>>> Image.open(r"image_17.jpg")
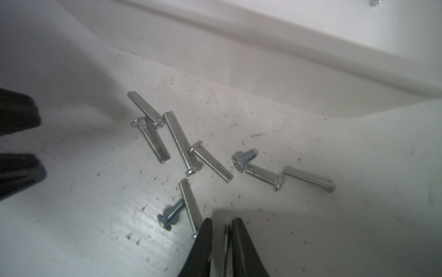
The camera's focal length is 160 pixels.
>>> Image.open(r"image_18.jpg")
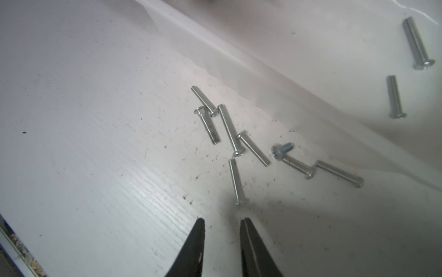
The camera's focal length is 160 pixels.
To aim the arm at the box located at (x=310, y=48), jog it 79 mm right and 92 mm up.
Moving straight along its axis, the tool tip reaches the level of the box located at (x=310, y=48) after 94 mm.
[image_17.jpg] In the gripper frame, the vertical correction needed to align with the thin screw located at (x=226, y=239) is 10 mm down.
